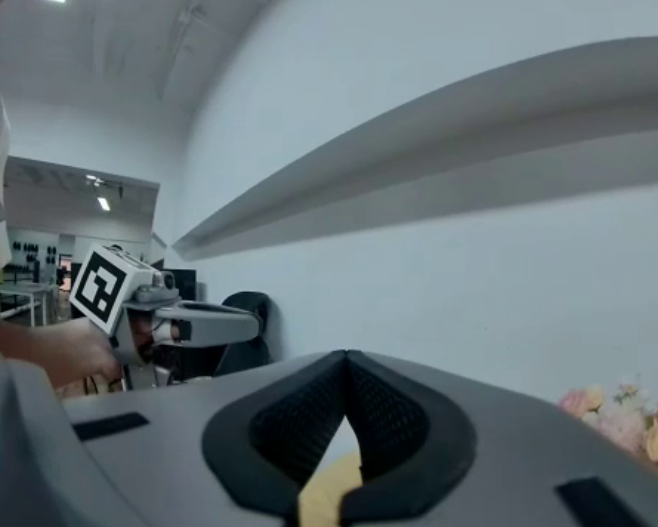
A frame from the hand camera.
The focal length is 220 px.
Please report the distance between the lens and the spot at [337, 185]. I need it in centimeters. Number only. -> 62.7
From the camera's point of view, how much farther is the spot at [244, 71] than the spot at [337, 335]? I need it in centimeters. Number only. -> 37.1
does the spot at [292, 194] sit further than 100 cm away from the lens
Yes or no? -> no
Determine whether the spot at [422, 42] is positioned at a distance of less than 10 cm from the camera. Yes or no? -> no
